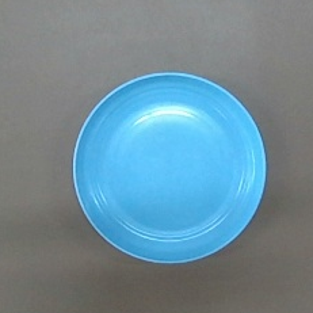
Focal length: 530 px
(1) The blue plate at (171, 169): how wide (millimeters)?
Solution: 198 millimeters
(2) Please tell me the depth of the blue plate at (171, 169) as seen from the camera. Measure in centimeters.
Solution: 55.7 centimeters
